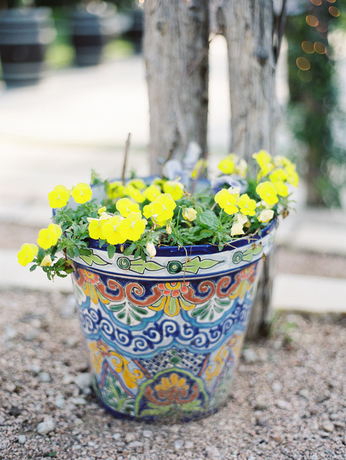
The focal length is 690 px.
What's the range from the camera to the yellow flower at (113,231)?
(A) 159.8 cm (B) 256.0 cm (C) 99.8 cm
(C) 99.8 cm
Work out how far the ceramic planter pot is from the camera's viewpoint.
(A) 338.1 cm (B) 191.6 cm (C) 108.6 cm (D) 596.4 cm
(C) 108.6 cm
Of pixel (115,266) and pixel (286,388), which sits deeper in the scene?
(A) pixel (115,266) (B) pixel (286,388)
(B) pixel (286,388)
Quick one: depth of pixel (178,130)?
(A) 68.7 cm (B) 136.5 cm (C) 271.4 cm (D) 34.5 cm
(B) 136.5 cm
Depth of pixel (87,250) from the viewer?
(A) 67.4 cm (B) 104.1 cm (C) 160.8 cm
(B) 104.1 cm
How far is the ceramic planter pot at (168,324) from the yellow flower at (113,231)?
(A) 39.4 cm (B) 18.8 cm (C) 82.9 cm
(B) 18.8 cm
Compute the norm of the vector from pixel (87,250) to pixel (178,130).
(A) 41.9 cm (B) 177.6 cm (C) 86.3 cm
(A) 41.9 cm
Roughly how far is pixel (115,266) from pixel (286,388) in the actual scene?
(A) 76.9 cm (B) 47.0 cm
(B) 47.0 cm
